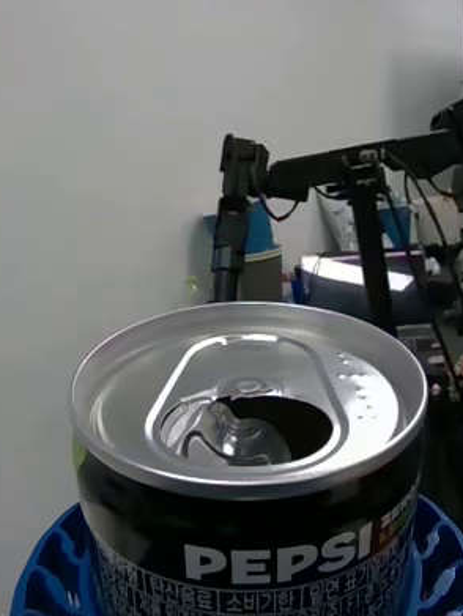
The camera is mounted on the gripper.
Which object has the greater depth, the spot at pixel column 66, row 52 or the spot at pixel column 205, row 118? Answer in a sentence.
Seen from the camera, of the spot at pixel column 66, row 52 and the spot at pixel column 205, row 118 the further one is the spot at pixel column 205, row 118.

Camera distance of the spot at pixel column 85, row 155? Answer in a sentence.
From the viewpoint of this photo, the spot at pixel column 85, row 155 is 5.3ft away.

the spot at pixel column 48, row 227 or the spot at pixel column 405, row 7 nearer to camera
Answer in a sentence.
For the spot at pixel column 48, row 227 versus the spot at pixel column 405, row 7, closer to the camera is the spot at pixel column 48, row 227.

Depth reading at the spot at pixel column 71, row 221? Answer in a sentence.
The spot at pixel column 71, row 221 sits 5.2ft from the camera.

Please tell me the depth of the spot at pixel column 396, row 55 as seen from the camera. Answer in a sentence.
The scene depth at the spot at pixel column 396, row 55 is 9.7ft.

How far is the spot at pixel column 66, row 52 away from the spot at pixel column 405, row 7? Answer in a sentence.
From the spot at pixel column 66, row 52 to the spot at pixel column 405, row 7 it is 7.0ft.

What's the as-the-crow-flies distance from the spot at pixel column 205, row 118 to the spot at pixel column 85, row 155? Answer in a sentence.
The distance of the spot at pixel column 205, row 118 from the spot at pixel column 85, row 155 is about 1.6ft.

